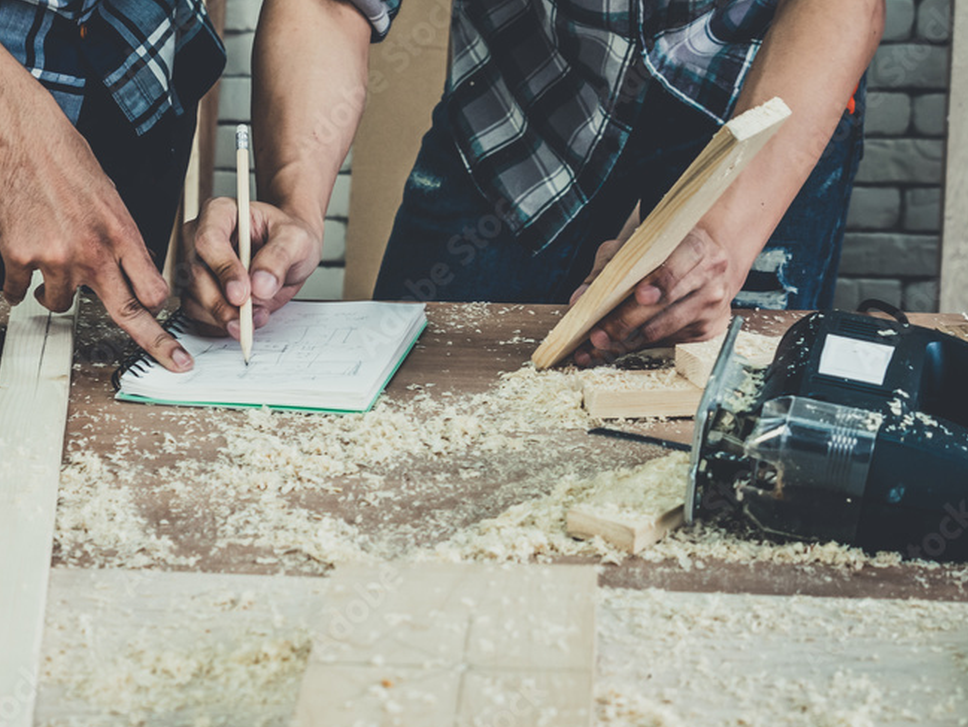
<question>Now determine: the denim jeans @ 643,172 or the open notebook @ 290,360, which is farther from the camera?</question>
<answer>My answer is the denim jeans.</answer>
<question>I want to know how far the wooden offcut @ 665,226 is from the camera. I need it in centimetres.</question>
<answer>Its depth is about 84.2 centimetres.</answer>
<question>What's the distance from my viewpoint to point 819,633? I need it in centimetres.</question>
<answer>63.3 centimetres, roughly.</answer>
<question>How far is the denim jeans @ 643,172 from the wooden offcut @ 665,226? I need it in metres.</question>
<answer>Best guess: 0.317 metres.</answer>
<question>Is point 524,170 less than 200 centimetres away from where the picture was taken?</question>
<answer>yep</answer>
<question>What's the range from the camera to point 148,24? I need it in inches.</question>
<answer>I'd estimate 43.4 inches.</answer>
